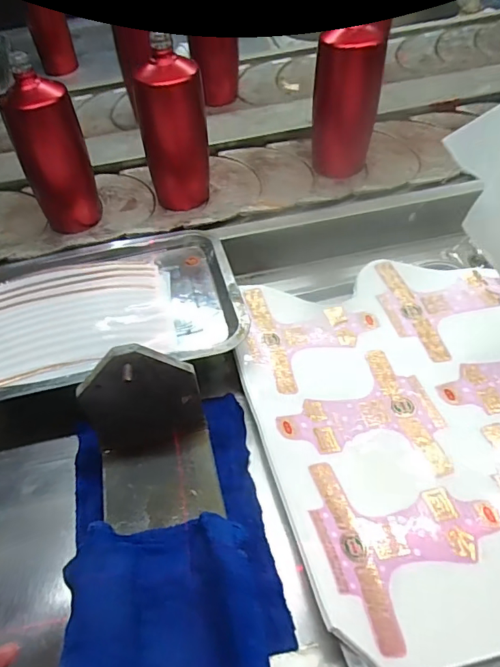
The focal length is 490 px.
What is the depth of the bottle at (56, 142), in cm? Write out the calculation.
Opposite edges: (13, 51), (82, 232)
True size ≈ 24.2 cm
Size in pixels = √((82 − 13)² + (232 − 51)²) = 194 px
Depth = focal length × true size ÷ size in pixels = 490 × 24.2 ÷ 194 = 61.1 cm
